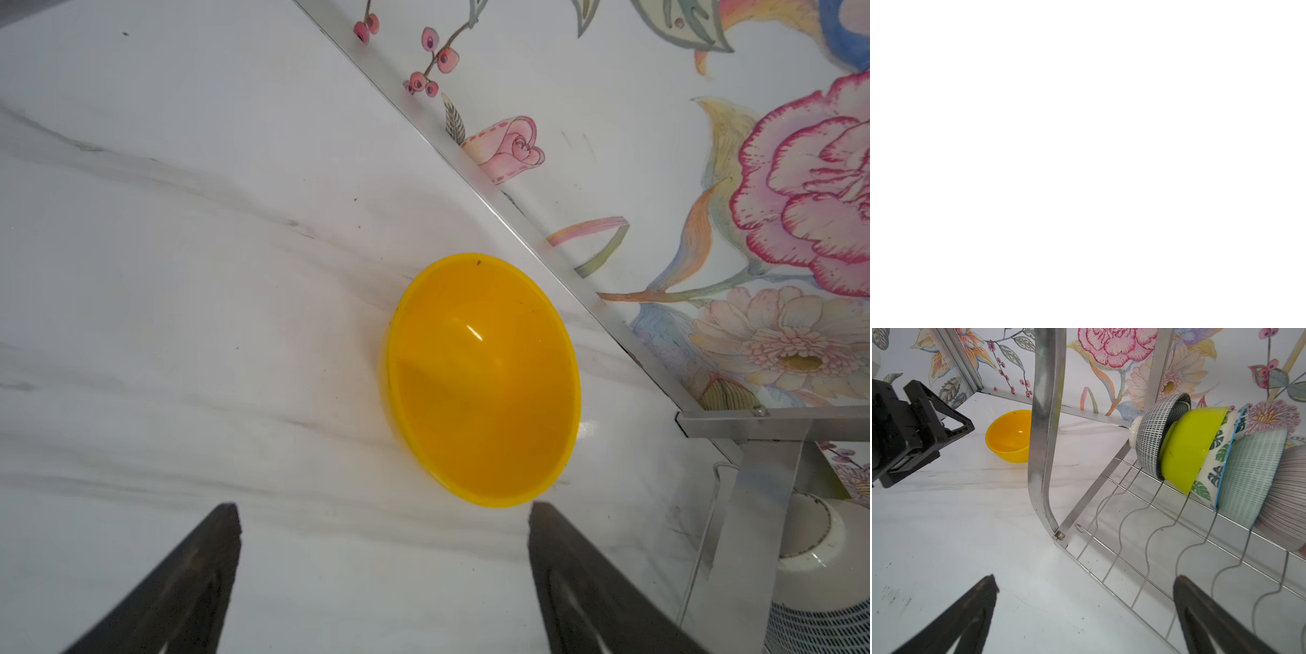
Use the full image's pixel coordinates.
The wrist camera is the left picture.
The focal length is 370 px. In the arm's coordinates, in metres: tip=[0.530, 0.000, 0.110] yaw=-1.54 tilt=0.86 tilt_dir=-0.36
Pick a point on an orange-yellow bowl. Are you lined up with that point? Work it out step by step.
Orange-yellow bowl: at (484, 379)
Spot straight below the gripper: (299, 489)
Error right in the image ~ 0.103 m
Error up in the image ~ 0.053 m
Image right, in the arm's axes = (cos(yaw), sin(yaw)) = (cos(-1.54), sin(-1.54)) = (0.031, -1.000)
Image up, in the arm's axes = (-sin(yaw), cos(yaw)) = (1.000, 0.031)
Move = error right * image right + error up * image up = 0.103 * (0.031, -1.000) + 0.053 * (1.000, 0.031) = (0.056, -0.101) m
Target = tip + move = (0.530, 0.000) + (0.056, -0.101) = (0.586, -0.101) m
Distance to move = sqrt(0.056**2 + (-0.101)**2) = 0.115 m
Lined up (within 0.02 m)? 0.115 >= 0.02, so no
